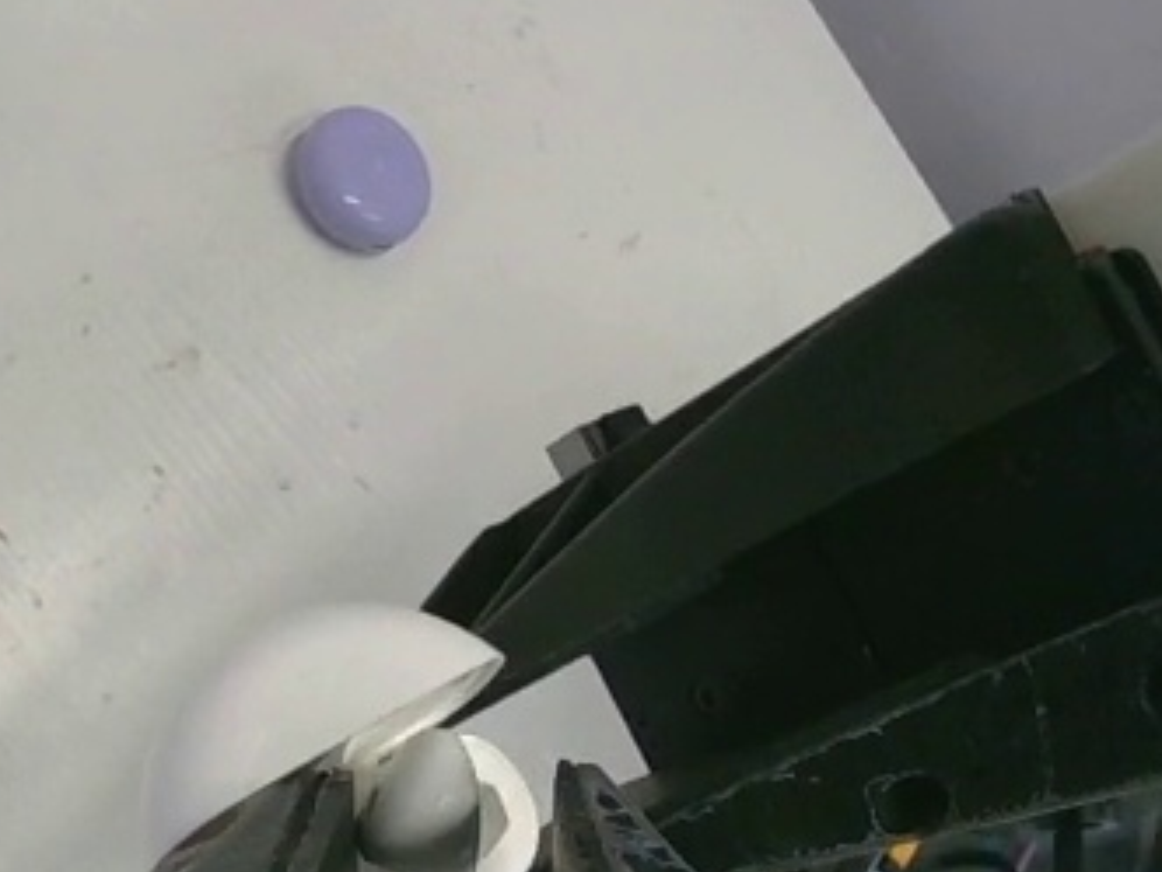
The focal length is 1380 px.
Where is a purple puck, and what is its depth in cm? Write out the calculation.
Pixel: (358, 162)
Opposite edges: (360, 106), (360, 250)
Size in the image = 250 - 106 = 144 px
Real size ≈ 4.9 cm
Distance = focal length × real size / size in the image = 1380 × 4.9 / 144 = 47.0 cm
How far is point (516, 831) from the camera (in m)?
0.17
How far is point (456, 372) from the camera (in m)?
0.49
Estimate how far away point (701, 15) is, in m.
0.61
